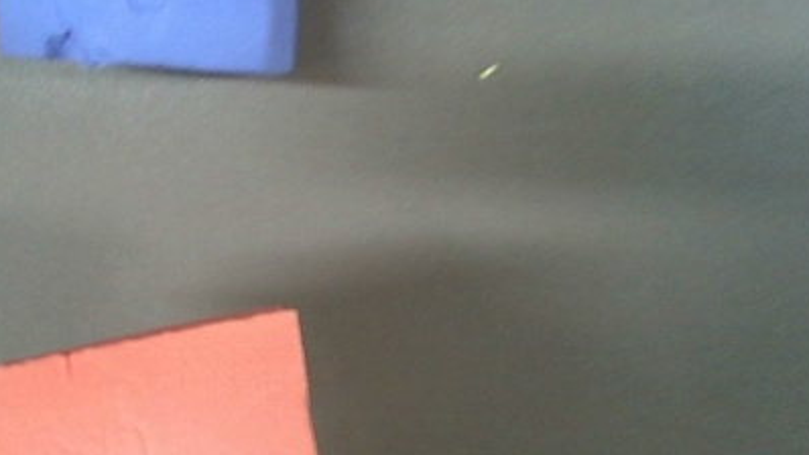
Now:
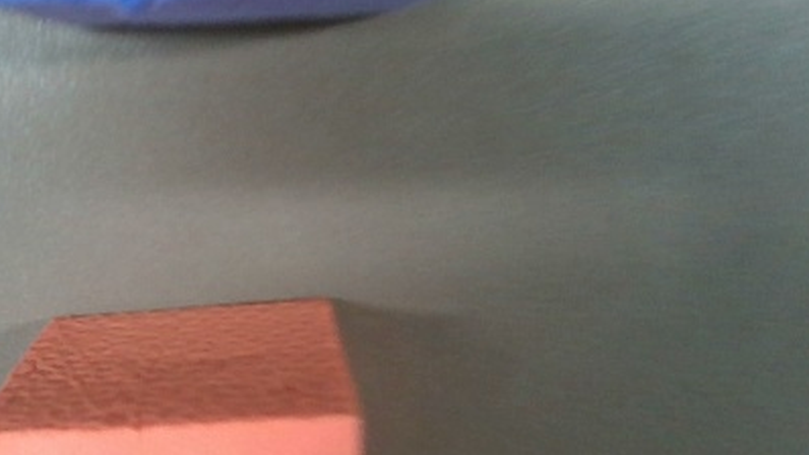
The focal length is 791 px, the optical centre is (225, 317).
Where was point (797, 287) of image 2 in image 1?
[570, 291]
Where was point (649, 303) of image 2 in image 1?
[463, 289]
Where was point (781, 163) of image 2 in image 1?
[561, 201]
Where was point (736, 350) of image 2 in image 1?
[524, 331]
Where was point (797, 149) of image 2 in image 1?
[572, 193]
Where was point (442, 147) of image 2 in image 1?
[324, 161]
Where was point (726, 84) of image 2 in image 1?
[524, 141]
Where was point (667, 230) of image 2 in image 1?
[478, 238]
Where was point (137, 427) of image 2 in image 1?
moved
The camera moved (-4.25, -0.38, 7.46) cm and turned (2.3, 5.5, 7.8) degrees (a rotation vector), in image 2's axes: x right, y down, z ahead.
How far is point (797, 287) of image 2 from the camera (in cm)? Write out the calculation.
Same point in image 1: (570, 291)
Lens distortion: small
Corrected for the turn = (570, 291) rotated by (-2.3, -5.5, -7.8) degrees = (478, 283)
Disparity in x = 478 - 797 = -319 px
Pixels from centre = 478 - 225 = 253 px
Depth = (focal length * move right - pixels from centre * move ahead) / disparity = (791 * (-4.25) - 253 * 7.46) / (-319) = (-3361.75 - 1887.38) / (-319) = -5249.13 / (-319) = 16.5 cm
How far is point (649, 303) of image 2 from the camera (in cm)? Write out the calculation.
Same point in image 1: (463, 289)
Lens distortion: small
Corrected for the turn = (463, 289) rotated by (-2.3, -5.5, -7.8) degrees = (379, 295)
Disparity in x = 379 - 649 = -270 px
Pixels from centre = 379 - 225 = 154 px
Depth = (focal length * move right - pixels from centre * move ahead) / disparity = (791 * (-4.25) - 154 * 7.46) / (-270) = (-3361.75 - 1148.84) / (-270) = -4510.59 / (-270) = 16.7 cm
